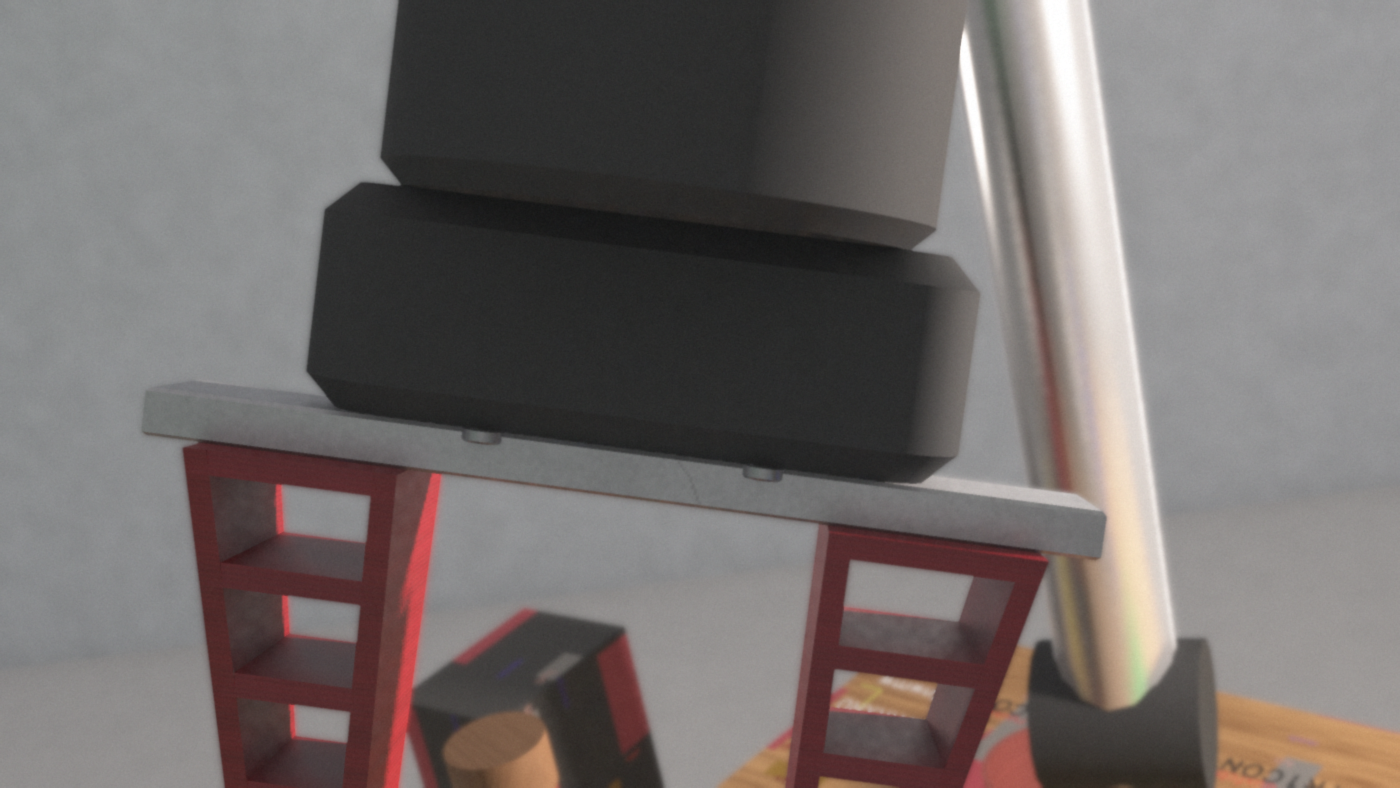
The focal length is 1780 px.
Operator: Pixel (591, 763): more than 60 cm from the lens or not?
Robot: yes
Operator: Pixel (806, 539) further away than pixel (533, 720)?
Robot: yes
Operator: How much distance separates the camera from pixel (1321, 158)?
Robot: ~274 cm
Operator: Would pixel (91, 426) be farther from the viewpoint than pixel (312, 675)?
Robot: yes
Operator: What's the camera's distance to pixel (113, 486)?
Robot: ~320 cm
Operator: What is the direct line distance between pixel (1321, 158) and pixel (806, 539)?
Robot: ~105 cm
